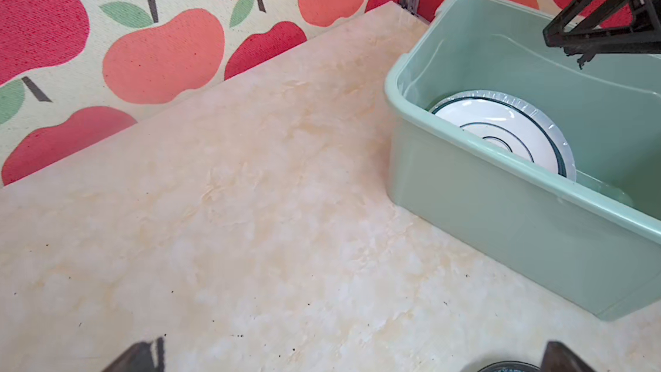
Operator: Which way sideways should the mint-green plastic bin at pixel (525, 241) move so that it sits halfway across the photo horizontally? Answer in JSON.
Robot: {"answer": "left"}
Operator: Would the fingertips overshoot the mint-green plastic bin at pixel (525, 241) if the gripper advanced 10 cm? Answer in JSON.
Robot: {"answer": false}
